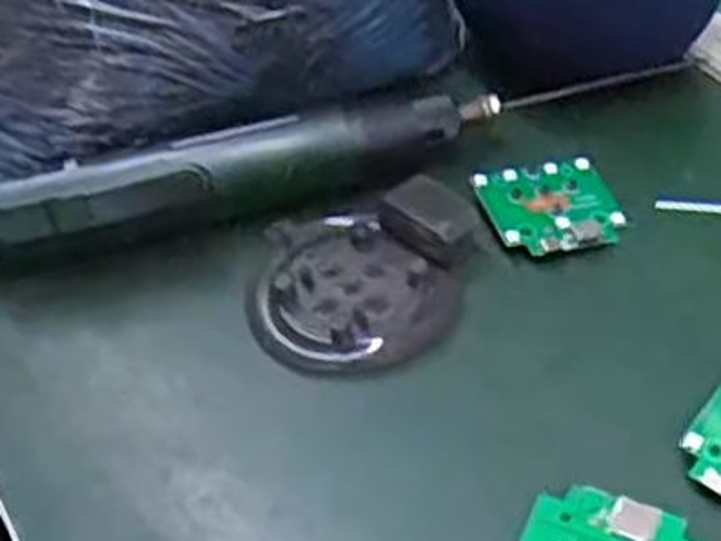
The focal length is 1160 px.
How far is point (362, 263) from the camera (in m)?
0.485
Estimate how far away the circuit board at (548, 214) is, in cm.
52.3
